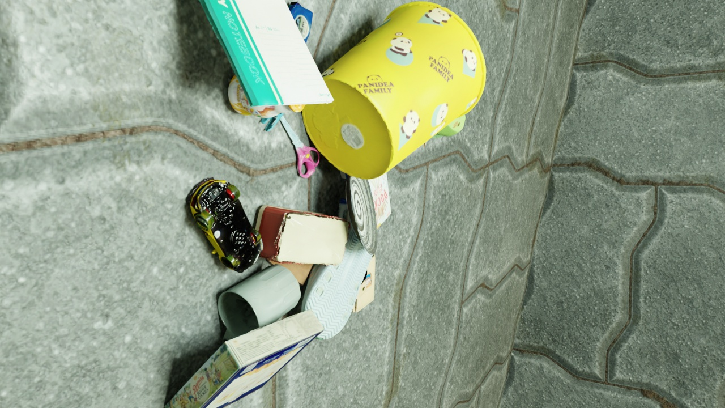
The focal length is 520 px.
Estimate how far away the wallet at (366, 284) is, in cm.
115.0
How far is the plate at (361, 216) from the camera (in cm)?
95.4
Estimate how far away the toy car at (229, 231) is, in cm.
74.0
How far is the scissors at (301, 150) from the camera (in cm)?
85.8
